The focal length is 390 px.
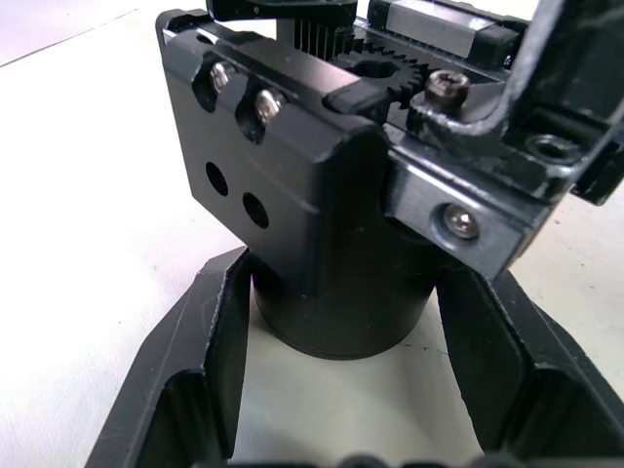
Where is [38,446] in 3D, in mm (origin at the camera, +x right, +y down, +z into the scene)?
(-55, 45, 79)

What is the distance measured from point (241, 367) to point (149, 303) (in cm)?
3.9

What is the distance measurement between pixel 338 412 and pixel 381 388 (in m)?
0.01

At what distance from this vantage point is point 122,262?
0.11m

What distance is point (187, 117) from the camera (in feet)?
0.22

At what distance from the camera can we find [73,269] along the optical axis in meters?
0.11

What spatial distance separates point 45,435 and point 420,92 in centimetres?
9.9

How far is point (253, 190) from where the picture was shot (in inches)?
2.41

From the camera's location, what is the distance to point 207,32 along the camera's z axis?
66mm

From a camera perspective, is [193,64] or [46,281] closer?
[193,64]

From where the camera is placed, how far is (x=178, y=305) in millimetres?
69

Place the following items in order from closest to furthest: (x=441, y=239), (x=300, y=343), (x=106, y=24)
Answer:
1. (x=441, y=239)
2. (x=300, y=343)
3. (x=106, y=24)

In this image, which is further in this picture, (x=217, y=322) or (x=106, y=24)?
(x=106, y=24)

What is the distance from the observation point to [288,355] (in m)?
0.09

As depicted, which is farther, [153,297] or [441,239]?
[153,297]

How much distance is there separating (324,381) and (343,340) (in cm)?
1.6

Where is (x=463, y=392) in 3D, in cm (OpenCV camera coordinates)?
(3.0, 3.2, 7.4)

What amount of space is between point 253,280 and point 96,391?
44 millimetres

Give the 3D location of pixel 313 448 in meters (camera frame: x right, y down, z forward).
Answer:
(0.001, 0.046, 0.081)

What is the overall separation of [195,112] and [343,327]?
1.98 inches

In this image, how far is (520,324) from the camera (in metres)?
0.06

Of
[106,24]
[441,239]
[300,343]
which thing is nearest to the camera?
[441,239]

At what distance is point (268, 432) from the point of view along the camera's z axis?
8.3 cm
